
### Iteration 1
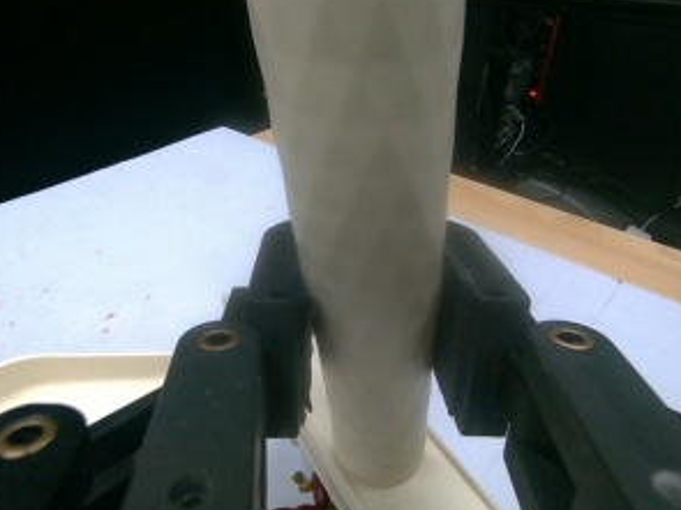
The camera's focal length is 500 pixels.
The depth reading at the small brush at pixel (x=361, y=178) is 66 millimeters.

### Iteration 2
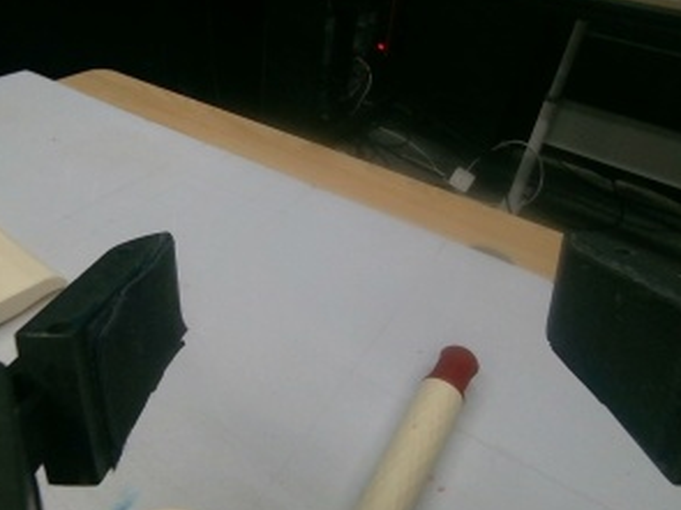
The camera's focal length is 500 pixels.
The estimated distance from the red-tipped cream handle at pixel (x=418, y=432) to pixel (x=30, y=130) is 435 millimeters.
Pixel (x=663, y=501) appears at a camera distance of 240 millimeters.
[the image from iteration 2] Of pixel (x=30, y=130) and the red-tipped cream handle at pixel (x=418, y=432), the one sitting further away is pixel (x=30, y=130).
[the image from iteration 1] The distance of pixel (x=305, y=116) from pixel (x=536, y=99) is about 1932 millimeters.
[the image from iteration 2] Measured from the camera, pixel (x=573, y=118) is 1479 millimeters away.
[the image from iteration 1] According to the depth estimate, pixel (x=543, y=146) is 1853 millimeters from the camera.
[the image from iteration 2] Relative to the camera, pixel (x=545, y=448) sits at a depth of 255 millimeters.
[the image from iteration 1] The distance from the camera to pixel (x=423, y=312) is 84 millimeters.
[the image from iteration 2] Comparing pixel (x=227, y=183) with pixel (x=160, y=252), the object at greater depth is pixel (x=227, y=183).
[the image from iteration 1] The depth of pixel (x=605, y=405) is 59 millimeters.
